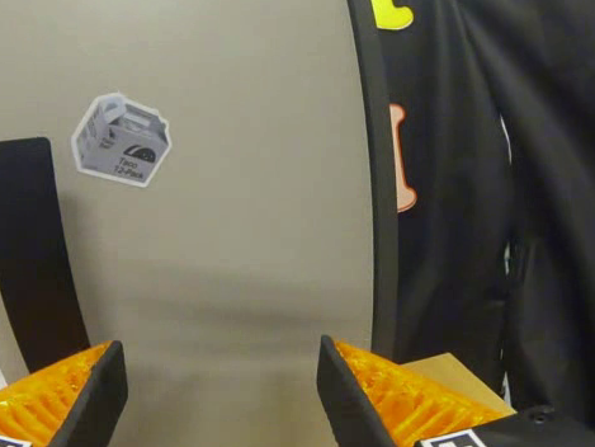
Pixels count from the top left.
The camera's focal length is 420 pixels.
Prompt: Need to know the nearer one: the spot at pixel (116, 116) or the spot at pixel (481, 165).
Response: The spot at pixel (116, 116).

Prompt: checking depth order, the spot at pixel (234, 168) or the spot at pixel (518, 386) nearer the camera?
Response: The spot at pixel (234, 168).

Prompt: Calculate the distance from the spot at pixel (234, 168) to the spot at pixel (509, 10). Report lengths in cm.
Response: 100 cm.

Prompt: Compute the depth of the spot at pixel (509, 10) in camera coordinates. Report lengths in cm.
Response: 80 cm.

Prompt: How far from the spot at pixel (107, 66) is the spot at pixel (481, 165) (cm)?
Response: 99 cm.

